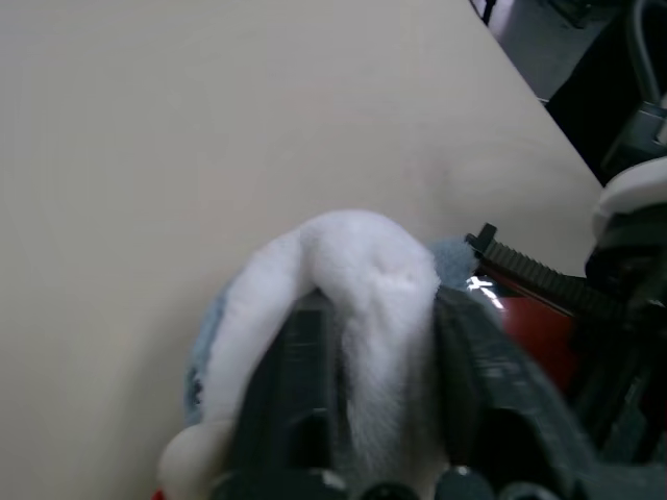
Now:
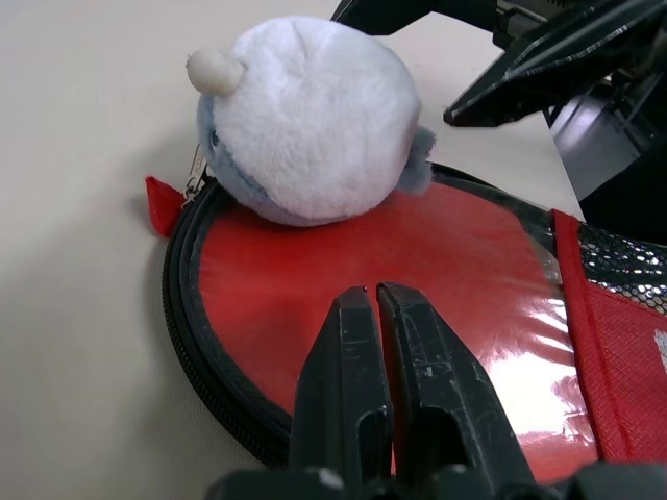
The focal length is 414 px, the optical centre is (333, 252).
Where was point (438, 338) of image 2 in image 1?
on the gripper
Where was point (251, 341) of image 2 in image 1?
out of view
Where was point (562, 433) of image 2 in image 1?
out of view
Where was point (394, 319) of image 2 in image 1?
on the gripper
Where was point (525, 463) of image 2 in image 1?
on the gripper
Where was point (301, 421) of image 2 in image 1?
on the gripper
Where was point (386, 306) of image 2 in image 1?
on the gripper
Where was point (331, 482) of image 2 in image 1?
on the gripper
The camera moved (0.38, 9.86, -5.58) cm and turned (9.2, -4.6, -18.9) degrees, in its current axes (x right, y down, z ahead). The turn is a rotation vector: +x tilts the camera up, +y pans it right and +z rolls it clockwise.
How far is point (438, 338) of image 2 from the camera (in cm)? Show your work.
Match in image 1: it moves with the camera, so can't triangulate
Depth by eye: about 7.2 cm
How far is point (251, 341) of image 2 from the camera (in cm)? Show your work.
Match in image 1: out of view, so can't triangulate
Depth by eye: about 12.0 cm
